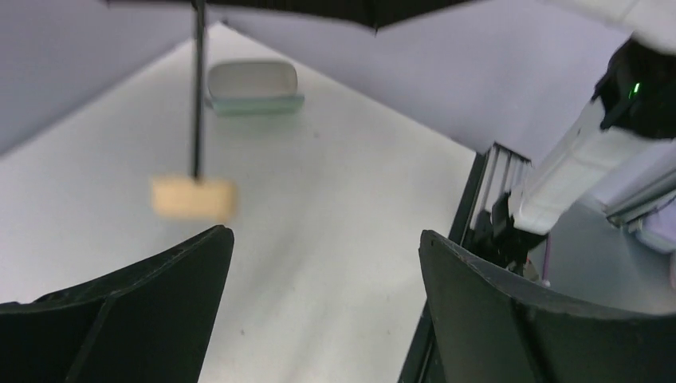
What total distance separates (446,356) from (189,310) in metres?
0.084

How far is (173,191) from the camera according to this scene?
0.218m

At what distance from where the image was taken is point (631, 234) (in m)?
0.724

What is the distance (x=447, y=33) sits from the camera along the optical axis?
0.673 metres

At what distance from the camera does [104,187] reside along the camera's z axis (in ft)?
1.809

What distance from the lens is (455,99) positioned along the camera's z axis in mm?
767

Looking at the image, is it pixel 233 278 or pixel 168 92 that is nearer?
pixel 233 278

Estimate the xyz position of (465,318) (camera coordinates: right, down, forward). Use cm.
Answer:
(3.6, 3.4, 9.4)

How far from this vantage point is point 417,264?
23.22 inches

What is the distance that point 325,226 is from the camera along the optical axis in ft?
1.953

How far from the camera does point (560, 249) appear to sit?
0.668 m

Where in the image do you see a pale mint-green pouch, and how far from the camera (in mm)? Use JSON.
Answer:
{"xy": [253, 84], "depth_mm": 712}

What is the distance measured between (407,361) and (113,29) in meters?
0.755

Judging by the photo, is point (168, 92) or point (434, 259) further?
point (168, 92)

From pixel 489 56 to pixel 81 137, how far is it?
765 millimetres

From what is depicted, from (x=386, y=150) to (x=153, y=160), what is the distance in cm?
44.2

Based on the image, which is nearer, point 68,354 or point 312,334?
point 68,354

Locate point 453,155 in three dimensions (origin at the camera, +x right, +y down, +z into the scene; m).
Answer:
(0.257, -0.089, 0.757)
